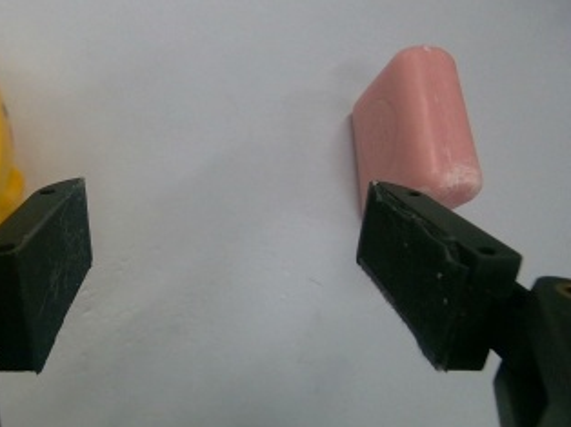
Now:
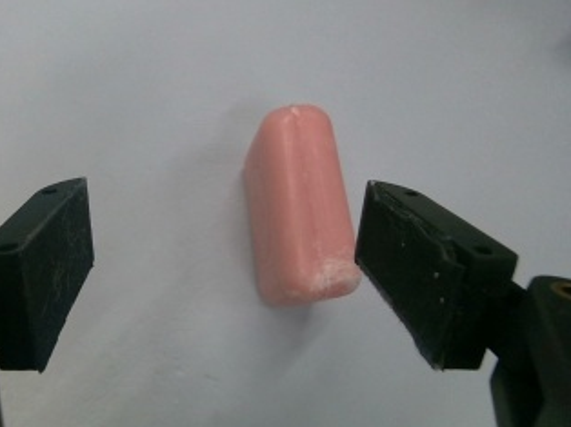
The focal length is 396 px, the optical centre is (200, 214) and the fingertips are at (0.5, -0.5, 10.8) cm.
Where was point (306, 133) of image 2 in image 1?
[436, 67]
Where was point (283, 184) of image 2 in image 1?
[416, 103]
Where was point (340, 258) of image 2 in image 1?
[467, 165]
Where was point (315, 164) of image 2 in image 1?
[444, 92]
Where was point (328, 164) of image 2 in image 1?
[454, 93]
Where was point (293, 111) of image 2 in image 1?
[425, 49]
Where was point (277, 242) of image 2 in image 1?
[405, 150]
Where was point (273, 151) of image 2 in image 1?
[405, 76]
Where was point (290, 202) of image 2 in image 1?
[422, 117]
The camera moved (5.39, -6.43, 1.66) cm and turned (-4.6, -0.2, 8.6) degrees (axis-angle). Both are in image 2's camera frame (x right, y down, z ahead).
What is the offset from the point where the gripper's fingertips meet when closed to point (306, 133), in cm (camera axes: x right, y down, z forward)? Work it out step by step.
Same point in image 1: (436, 67)
Lens distortion: small
Corrected for the turn = (436, 67) rotated by (4.6, 0.2, -8.6) degrees = (419, -6)
Disparity in y = -6 - 133 = -139 px
Pixels from centre = -6 - 214 = -220 px
Depth = (focal length * move down - pixels from centre * move ahead) / disparity = (396 * (-6.43) - (-220) * 1.66) / (-139) = (-2546.28 - (-365.2)) / (-139) = -2181.08 / (-139) = 15.7 cm
Right of the camera = (x - centre x) * depth / focal length = (306 - 200) * 15.7 / 396 = 4.2 cm
Down from the camera = (y - centre y) * depth / focal length = (133 - 214) * 15.7 / 396 = -3.2 cm
From the fingertips = (right, down, depth) - fingertips = (4.2, -3.2, 15.7) - (0.5, -0.5, 10.8) = (3.7, -2.7, 4.9) cm
If I closed now, would that point be between the fingertips? no
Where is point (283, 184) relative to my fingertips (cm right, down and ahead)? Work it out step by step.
Same point in image 1: (416, 103)
Lens distortion: small
Corrected for the turn = (416, 103) rotated by (4.6, 0.2, -8.6) degrees = (402, 35)
Disparity in y = 35 - 184 = -149 px
Pixels from centre = 35 - 214 = -179 px
Depth = (focal length * move down - pixels from centre * move ahead) / disparity = (396 * (-6.43) - (-179) * 1.66) / (-149) = (-2546.28 - (-297.14)) / (-149) = -2249.14 / (-149) = 15.1 cm
Right of the camera = (x - centre x) * depth / focal length = (283 - 200) * 15.1 / 396 = 3.2 cm
Down from the camera = (y - centre y) * depth / focal length = (184 - 214) * 15.1 / 396 = -1.1 cm
From the fingertips = (right, down, depth) - fingertips = (3.2, -1.1, 15.1) - (0.5, -0.5, 10.8) = (2.7, -0.6, 4.3) cm
If I closed now, would that point be between the fingertips? no
